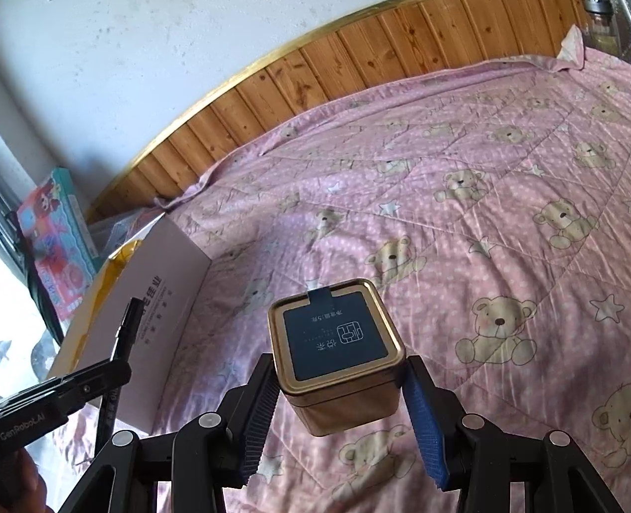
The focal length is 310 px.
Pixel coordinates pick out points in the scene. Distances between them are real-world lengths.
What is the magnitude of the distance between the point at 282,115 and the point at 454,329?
652 millimetres

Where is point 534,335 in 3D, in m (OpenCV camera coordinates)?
(0.149, 0.051, 0.165)

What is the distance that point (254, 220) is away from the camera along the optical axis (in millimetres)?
513

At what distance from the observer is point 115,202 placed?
98.5 cm

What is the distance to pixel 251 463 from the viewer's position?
7.1 centimetres

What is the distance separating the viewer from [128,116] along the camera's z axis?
72.9 centimetres

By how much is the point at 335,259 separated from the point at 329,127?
1.435 ft

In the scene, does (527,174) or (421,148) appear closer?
(527,174)

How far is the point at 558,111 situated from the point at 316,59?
1.613 ft

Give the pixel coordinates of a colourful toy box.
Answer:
(59,246)

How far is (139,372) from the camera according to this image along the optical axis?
30.7 centimetres

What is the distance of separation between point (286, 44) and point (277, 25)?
0.175ft

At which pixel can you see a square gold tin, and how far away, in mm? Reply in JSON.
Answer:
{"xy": [338, 351], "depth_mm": 107}

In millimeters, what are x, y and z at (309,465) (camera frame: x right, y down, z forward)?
(-7, 151, 185)

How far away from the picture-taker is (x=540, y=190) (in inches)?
9.51

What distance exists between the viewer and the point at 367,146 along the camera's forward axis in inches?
19.90

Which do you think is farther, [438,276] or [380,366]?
[438,276]

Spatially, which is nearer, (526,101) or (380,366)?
(380,366)

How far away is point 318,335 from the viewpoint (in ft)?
0.374
